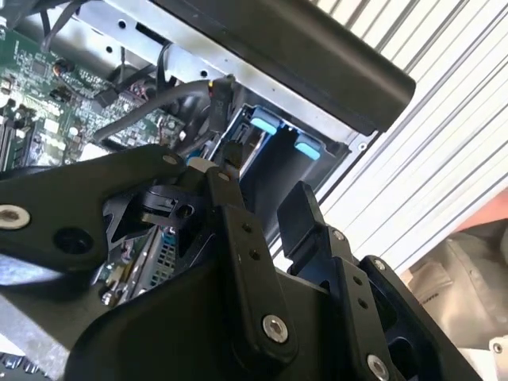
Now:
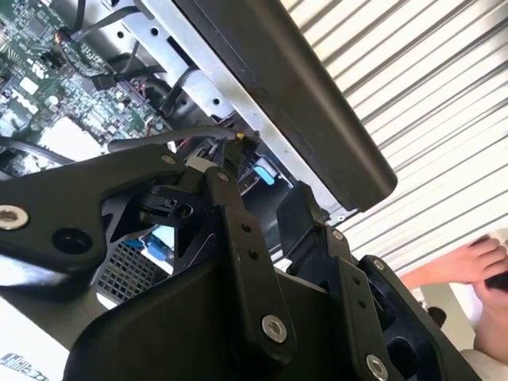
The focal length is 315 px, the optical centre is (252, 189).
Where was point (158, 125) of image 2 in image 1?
[170, 124]
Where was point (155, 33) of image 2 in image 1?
[123, 26]
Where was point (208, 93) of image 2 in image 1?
[191, 66]
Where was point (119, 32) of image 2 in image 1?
[107, 47]
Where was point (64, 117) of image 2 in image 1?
[88, 143]
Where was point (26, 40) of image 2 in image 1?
[35, 85]
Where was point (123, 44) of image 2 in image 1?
[114, 57]
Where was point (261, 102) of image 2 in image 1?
[227, 45]
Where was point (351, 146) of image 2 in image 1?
[343, 59]
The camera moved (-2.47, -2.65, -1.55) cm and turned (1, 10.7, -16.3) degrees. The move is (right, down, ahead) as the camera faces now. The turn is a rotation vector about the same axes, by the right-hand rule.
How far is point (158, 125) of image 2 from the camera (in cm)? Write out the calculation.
Match in image 1: (170, 124)
Lens distortion: small
Corrected for the turn = (170, 124) rotated by (-1, -10.7, 16.3) degrees = (127, 96)
Shift in x = 127 - 158 = -31 px
Pixels from centre = 127 - 252 = -125 px
Depth = (focal length × move right - pixels from centre × move ahead) / shift = (315 × (-2.47) - (-125) × (-1.55)) / (-31) = (-778.05 - 193.75) / (-31) = -971.8 / (-31) = 31.3 cm
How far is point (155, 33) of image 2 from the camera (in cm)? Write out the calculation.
Match in image 1: (123, 26)
Lens distortion: small
Corrected for the turn = (123, 26) rotated by (-1, -10.7, 16.3) degrees = (107, -21)
Shift in y = -21 - 33 = -54 px
Pixels from centre = -21 - 189 = -210 px
Depth = (focal length × move down - pixels from centre × move ahead) / shift = (315 × (-2.65) - (-210) × (-1.55)) / (-54) = (-834.75 - 325.5) / (-54) = -1160.25 / (-54) = 21.5 cm
